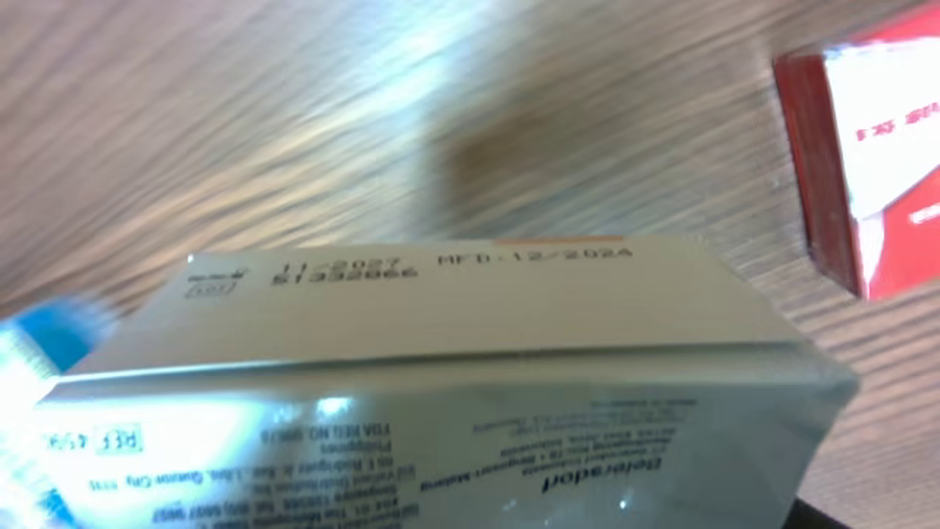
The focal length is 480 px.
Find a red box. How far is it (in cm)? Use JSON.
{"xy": [859, 85], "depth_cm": 13.1}
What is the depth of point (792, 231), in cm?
18.4
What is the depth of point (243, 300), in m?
0.06
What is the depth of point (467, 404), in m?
0.05
